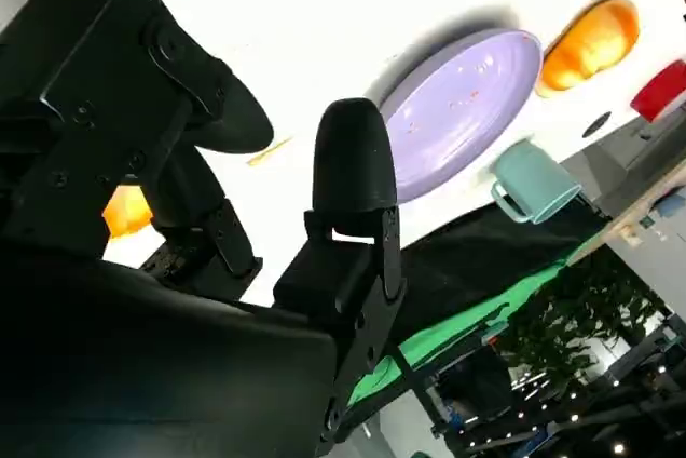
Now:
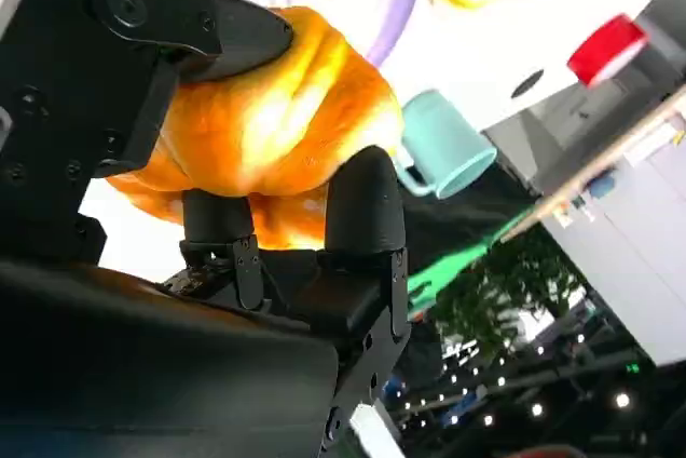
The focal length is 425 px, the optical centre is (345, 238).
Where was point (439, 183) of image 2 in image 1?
[535, 214]
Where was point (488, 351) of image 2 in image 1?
[558, 382]
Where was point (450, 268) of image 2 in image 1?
[525, 290]
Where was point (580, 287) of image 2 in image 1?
[657, 312]
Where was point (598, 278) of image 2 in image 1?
[675, 299]
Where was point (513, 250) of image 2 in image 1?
[579, 274]
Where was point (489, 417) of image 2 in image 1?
[564, 457]
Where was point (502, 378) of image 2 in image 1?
[574, 414]
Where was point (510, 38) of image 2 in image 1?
[585, 95]
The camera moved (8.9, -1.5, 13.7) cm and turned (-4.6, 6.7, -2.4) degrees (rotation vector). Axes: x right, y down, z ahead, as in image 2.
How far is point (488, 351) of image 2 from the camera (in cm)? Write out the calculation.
Match in image 1: (558, 382)
Lens distortion: small
With the camera's turn undone = (558, 382) rotated by (4.6, -6.7, 2.4) degrees = (490, 346)
Disparity in y = 346 − 351 = -5 px, too small to triangulate
Depth ≈ 419.9 cm
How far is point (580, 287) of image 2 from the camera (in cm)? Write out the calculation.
Match in image 1: (657, 312)
Lens distortion: small
With the camera's turn undone = (657, 312) rotated by (4.6, -6.7, 2.4) degrees = (581, 284)
Disparity in y = 284 − 287 = -3 px, too small to triangulate
Depth ≈ 380.8 cm
